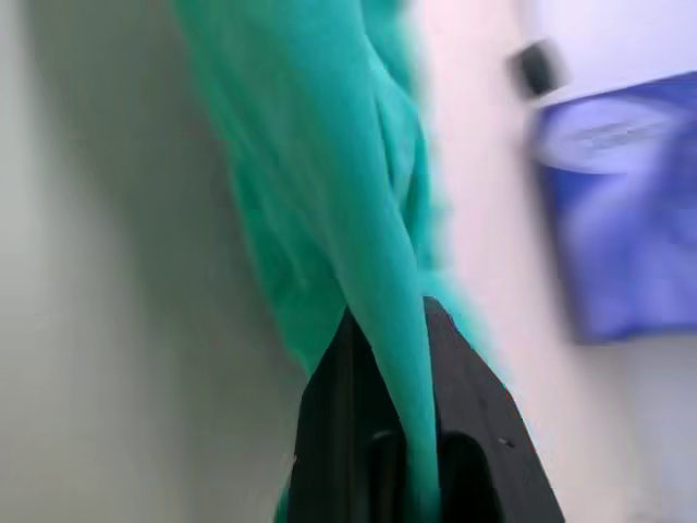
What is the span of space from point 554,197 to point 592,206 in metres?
0.033

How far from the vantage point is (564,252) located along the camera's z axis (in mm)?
397

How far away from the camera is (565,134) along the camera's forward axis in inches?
16.23

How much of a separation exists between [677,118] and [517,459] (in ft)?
1.514

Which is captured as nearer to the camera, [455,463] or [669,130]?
[455,463]

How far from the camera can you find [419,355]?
62mm

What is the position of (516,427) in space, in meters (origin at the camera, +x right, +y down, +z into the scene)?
(0.024, 0.023, 0.060)

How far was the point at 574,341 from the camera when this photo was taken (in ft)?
1.342

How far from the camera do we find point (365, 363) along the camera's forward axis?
6.4cm

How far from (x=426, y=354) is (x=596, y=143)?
42.6 centimetres

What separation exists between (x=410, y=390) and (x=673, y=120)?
0.462 metres

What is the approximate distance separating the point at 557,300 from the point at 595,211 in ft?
0.291

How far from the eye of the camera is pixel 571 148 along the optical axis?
0.408 meters

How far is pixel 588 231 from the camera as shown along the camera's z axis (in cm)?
39.2

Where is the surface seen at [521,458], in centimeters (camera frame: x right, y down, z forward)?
(2.3, 2.6, 5.7)

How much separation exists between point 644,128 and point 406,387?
450mm

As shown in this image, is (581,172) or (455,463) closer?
(455,463)

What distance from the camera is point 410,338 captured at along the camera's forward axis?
0.063 metres

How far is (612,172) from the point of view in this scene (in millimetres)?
395

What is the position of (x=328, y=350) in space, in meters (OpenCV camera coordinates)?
(-0.003, 0.014, 0.069)

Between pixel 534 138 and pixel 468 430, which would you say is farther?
pixel 534 138
